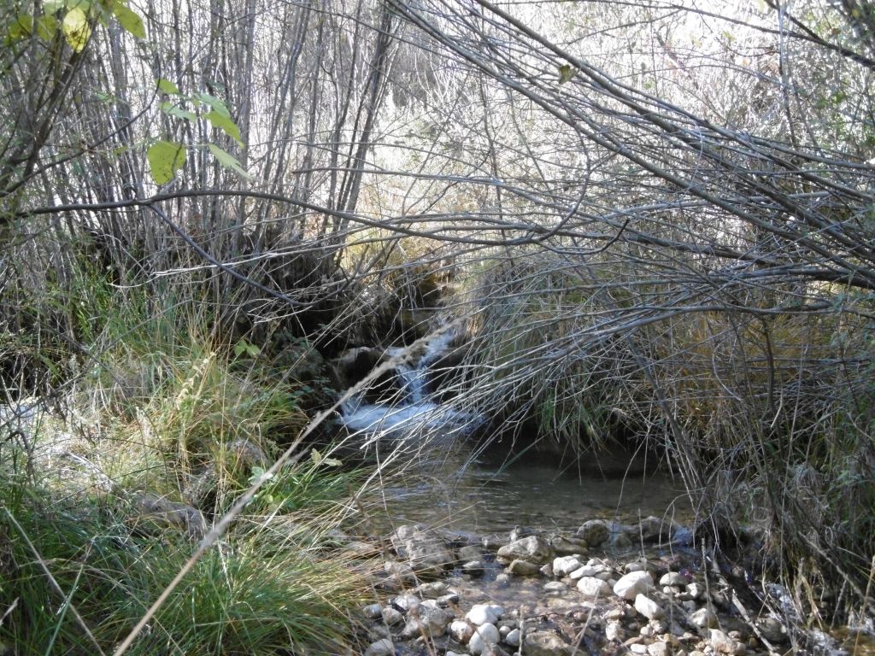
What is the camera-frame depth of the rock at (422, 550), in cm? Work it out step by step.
Edges: (397, 527), (446, 570)
True size across the view: about 31.9 cm
Size in the image = sqrt((446 - 397)^2 + (570 - 527)^2) = 65 px
Focal length: about 820 px
Distance = focal length * true size / size in the image = 820 * 31.9 / 65 = 402.4 cm
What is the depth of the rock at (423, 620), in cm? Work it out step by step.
Edges: (405, 623), (450, 621)
True size across the view: about 18.2 cm
Size in the image = sqrt((450 - 405)^2 + (623 - 621)^2) = 45 px
Distance = focal length * true size / size in the image = 820 * 18.2 / 45 = 331.6 cm
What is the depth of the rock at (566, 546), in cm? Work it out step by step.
Edges: (549, 544), (586, 546)
True size across the view: about 19.1 cm
Size in the image = sqrt((586 - 549)^2 + (546 - 544)^2) = 37 px
Distance = focal length * true size / size in the image = 820 * 19.1 / 37 = 423.3 cm
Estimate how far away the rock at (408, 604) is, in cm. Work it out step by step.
Edges: (392, 602), (420, 602)
True size across the view: about 12.1 cm
Size in the image = 420 - 392 = 28 px
Distance = focal length * true size / size in the image = 820 * 12.1 / 28 = 354.4 cm
